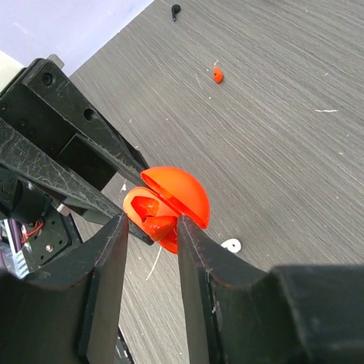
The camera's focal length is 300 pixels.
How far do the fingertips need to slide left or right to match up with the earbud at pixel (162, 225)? 5 millimeters right, more or less.
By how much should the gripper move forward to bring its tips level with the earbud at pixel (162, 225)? The earbud at pixel (162, 225): 7 millimeters.
